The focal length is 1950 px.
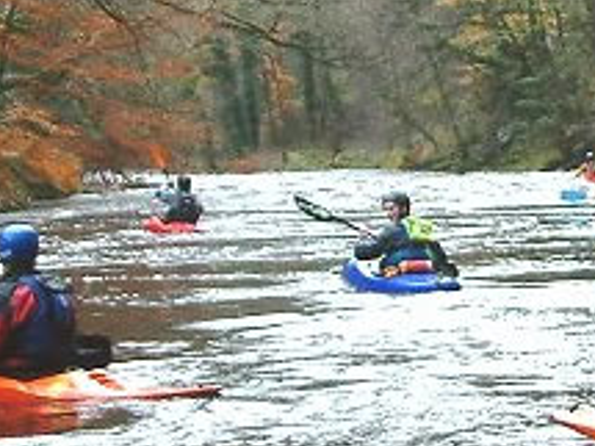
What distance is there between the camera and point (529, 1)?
2545 inches

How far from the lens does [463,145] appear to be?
68.5 m

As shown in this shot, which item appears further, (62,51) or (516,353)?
(62,51)

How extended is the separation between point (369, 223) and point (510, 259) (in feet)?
32.3

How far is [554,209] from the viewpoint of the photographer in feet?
108

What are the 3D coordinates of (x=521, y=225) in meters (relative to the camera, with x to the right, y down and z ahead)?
(3.17, 0.04, 27.70)

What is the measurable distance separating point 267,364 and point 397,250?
4764mm

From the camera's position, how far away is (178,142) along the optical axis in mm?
39200

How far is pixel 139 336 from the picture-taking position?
13.7 meters

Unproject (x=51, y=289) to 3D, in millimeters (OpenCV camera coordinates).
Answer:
(-1204, 329, 9918)

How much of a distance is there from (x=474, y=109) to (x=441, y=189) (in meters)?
24.3

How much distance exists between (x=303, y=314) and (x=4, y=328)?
5.13m

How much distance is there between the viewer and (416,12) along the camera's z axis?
219 ft

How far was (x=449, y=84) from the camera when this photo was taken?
2802 inches

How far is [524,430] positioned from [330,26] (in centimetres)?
5772

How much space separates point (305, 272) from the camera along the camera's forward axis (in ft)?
63.3

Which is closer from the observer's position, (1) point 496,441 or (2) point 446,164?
(1) point 496,441

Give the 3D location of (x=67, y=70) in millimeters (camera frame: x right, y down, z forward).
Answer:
(-4019, -2693, 35464)

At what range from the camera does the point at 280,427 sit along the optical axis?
30.2ft

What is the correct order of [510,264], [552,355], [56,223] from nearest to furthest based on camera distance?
[552,355] < [510,264] < [56,223]

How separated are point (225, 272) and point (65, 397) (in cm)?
957

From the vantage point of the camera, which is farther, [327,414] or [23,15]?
[23,15]

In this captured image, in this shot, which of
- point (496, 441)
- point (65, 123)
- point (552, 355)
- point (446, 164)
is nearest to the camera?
point (496, 441)
